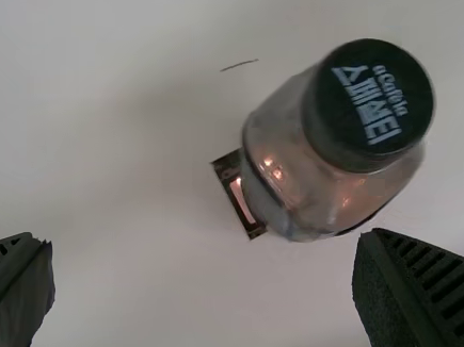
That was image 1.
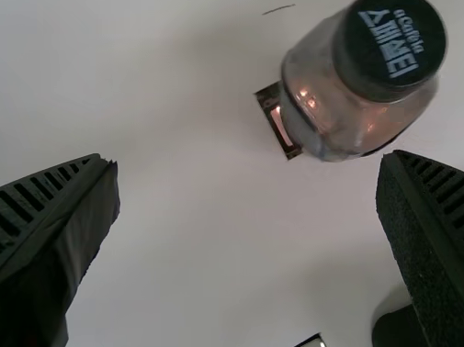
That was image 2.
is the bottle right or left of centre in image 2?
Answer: right
